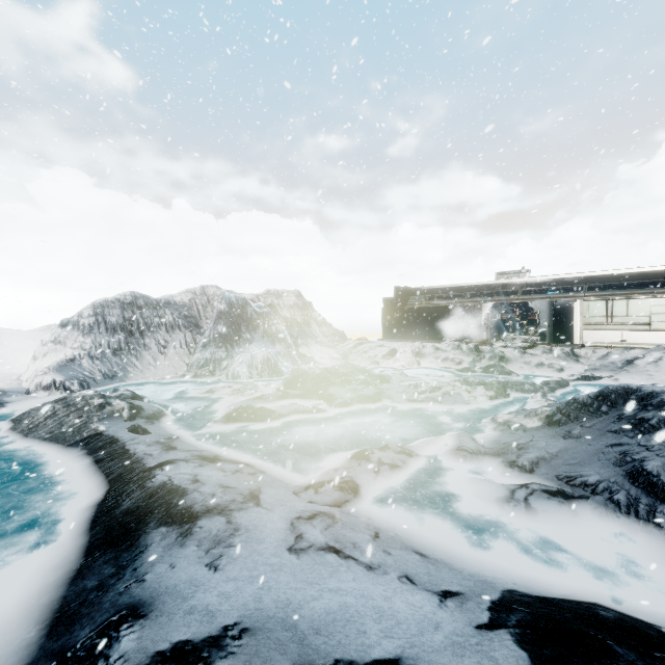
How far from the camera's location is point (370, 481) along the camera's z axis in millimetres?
6469

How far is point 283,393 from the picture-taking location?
1323 centimetres

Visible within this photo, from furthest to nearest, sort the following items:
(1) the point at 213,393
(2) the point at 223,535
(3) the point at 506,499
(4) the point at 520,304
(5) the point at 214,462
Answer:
(4) the point at 520,304 → (1) the point at 213,393 → (5) the point at 214,462 → (3) the point at 506,499 → (2) the point at 223,535

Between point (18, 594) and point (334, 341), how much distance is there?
2402 centimetres

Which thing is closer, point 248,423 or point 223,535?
point 223,535

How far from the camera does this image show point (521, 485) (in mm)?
6016

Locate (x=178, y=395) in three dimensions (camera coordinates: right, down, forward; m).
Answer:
(-6.75, 2.75, 14.55)

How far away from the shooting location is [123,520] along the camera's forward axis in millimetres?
5066

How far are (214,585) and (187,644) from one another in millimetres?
749

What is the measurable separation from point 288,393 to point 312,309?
650 inches

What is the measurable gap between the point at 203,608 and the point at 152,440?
20.2 ft

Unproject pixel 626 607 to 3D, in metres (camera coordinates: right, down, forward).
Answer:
(3.28, 3.07, 3.72)

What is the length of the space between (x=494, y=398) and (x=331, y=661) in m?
11.1

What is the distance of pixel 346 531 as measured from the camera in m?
4.63

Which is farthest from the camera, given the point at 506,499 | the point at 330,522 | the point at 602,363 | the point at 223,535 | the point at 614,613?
the point at 602,363

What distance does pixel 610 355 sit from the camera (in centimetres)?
1717

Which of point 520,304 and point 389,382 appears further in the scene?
point 520,304

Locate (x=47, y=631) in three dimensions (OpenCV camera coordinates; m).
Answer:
(-2.95, 3.09, 3.44)

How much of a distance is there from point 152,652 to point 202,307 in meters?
24.7

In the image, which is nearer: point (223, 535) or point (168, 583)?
point (168, 583)

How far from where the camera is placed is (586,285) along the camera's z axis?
20.5 metres

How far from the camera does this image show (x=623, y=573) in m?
4.35

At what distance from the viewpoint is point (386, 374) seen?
16.7 meters
